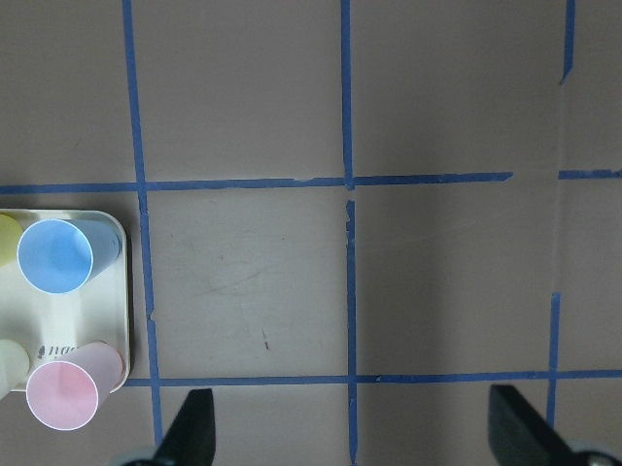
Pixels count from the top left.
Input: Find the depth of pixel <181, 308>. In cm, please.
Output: 54.0 centimeters
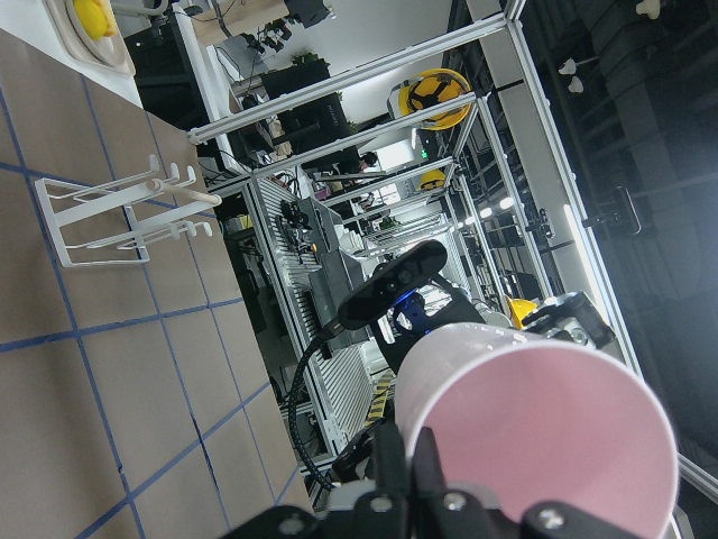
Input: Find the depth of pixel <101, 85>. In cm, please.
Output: 103.0 centimeters
